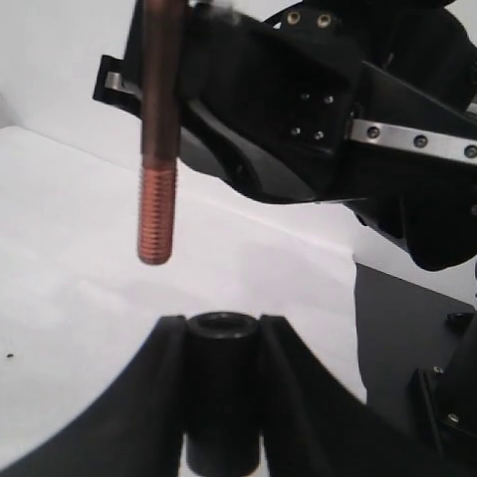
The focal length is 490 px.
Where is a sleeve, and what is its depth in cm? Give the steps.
Location: (220, 397)
Edges: (185, 394), (259, 394)
Apparent size = 259 - 185 = 74 px
Actual size ~ 1.5 cm
Depth = focal length * actual size / apparent size = 490 * 1.5 / 74 = 9.9 cm
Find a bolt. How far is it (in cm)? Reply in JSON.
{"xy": [157, 149], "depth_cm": 11.4}
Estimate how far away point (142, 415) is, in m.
0.07
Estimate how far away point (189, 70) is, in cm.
10.9
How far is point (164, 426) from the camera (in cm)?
7.9
